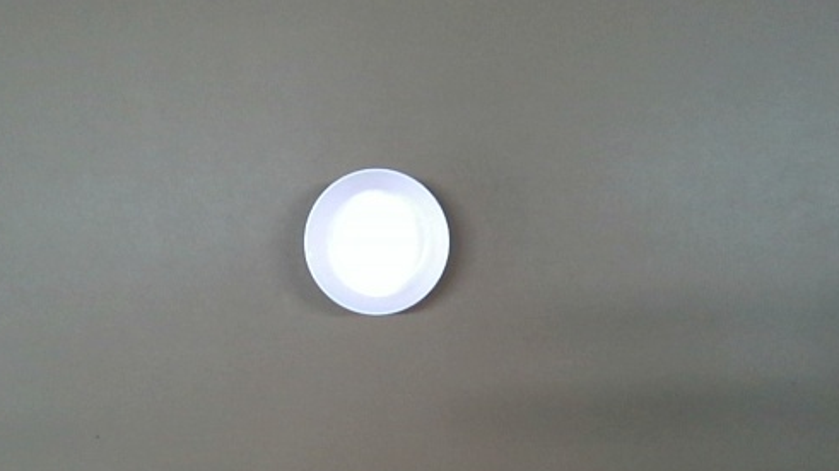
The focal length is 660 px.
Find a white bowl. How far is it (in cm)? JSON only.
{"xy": [378, 241], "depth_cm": 58.2}
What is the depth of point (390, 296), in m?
0.58
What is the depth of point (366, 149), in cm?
58.1
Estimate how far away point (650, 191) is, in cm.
56.8
